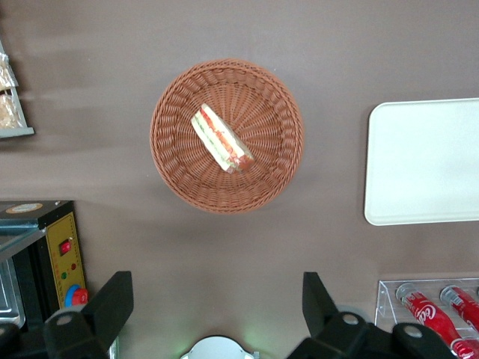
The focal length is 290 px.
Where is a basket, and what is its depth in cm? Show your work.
Location: (179, 180)
Edges: (150, 136), (303, 136)
Size in pixels = 303 - 150 = 153 px
True size: about 29.2 cm
Depth = focal length * true size / size in pixels = 290 * 29.2 / 153 = 55.3 cm
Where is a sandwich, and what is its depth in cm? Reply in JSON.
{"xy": [221, 140], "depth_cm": 50.6}
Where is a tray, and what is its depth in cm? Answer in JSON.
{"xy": [418, 161], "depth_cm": 61.8}
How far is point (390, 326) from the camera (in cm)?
71.0
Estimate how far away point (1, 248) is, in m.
0.450
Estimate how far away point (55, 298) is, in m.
0.562
